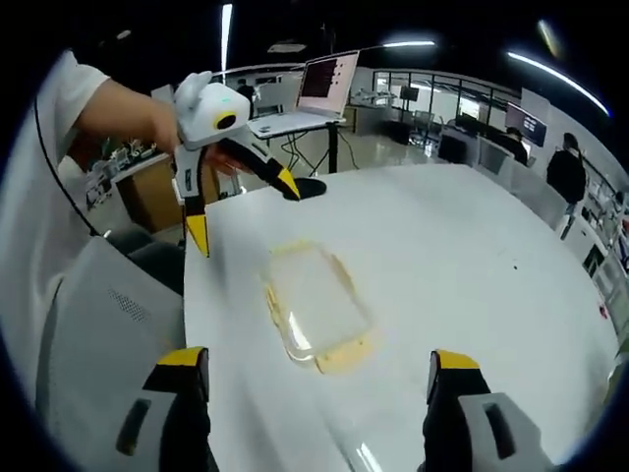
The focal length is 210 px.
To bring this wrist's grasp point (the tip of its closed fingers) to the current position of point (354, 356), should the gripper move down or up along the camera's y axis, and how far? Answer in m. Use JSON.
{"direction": "down", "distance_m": 0.060}

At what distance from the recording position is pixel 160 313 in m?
0.213

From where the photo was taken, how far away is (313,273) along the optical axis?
297 mm

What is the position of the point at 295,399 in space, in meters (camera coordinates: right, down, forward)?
(-0.021, 0.150, 0.172)

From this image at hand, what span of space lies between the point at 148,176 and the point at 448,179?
2.042 m

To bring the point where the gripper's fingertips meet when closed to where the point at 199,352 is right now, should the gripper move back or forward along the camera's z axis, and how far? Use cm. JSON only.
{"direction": "back", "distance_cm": 3.9}

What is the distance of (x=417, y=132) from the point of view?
13.644 feet

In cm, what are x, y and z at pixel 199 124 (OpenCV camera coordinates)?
(-11.7, -12.9, 15.4)

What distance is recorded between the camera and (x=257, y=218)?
0.403 meters

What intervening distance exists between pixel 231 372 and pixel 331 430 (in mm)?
125

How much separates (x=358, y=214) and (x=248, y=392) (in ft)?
1.177

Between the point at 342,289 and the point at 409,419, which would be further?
the point at 342,289

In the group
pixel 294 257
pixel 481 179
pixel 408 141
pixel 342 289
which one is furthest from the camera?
pixel 408 141

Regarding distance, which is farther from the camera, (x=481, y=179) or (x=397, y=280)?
(x=481, y=179)

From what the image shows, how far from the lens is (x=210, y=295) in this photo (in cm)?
26.8

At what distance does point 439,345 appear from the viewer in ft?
0.674

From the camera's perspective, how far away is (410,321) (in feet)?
0.772

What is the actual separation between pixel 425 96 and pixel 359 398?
20.616 feet

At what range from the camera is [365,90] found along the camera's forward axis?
13.881 ft

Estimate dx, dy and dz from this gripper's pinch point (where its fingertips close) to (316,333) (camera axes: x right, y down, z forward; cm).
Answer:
(-1.0, 4.0, 10.2)

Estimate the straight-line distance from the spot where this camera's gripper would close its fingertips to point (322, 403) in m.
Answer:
0.106

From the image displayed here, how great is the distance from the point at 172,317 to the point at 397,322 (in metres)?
0.305

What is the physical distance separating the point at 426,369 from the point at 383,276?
0.146m

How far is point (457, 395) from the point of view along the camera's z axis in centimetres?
5.2

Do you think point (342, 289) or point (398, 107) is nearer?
point (342, 289)

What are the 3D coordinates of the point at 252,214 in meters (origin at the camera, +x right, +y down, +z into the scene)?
(-0.133, -0.079, 0.415)

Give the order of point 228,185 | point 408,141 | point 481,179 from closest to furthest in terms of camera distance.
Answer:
point 481,179, point 228,185, point 408,141
